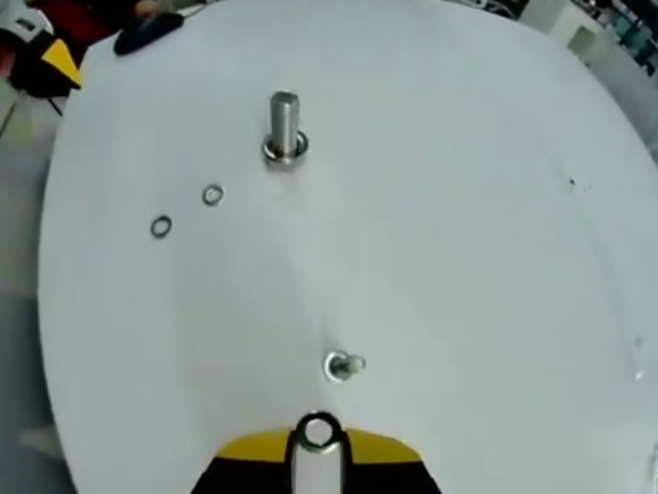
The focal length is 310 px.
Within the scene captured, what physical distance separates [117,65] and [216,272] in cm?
36.6

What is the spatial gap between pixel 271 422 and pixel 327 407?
0.125ft

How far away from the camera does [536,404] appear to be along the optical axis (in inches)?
7.76

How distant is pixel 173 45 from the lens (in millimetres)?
329

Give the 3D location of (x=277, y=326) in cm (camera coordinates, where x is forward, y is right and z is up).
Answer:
(20.1, -3.4, -5.2)

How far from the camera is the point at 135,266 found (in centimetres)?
20.5

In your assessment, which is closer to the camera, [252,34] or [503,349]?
[503,349]

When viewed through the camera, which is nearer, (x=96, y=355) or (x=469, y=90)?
(x=96, y=355)

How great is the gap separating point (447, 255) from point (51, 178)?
39.7 cm

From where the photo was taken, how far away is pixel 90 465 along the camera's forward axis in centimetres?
13.9

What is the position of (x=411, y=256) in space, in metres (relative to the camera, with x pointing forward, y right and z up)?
(0.233, 0.063, -0.006)

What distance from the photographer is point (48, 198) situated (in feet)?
0.728

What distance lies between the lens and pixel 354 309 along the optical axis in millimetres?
212

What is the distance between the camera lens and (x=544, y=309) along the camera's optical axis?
232 millimetres

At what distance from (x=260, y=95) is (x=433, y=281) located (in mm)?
240

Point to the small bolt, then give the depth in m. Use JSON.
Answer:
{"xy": [340, 366], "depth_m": 0.195}

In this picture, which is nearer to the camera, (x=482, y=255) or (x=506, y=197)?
(x=482, y=255)

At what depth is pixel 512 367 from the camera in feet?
0.681
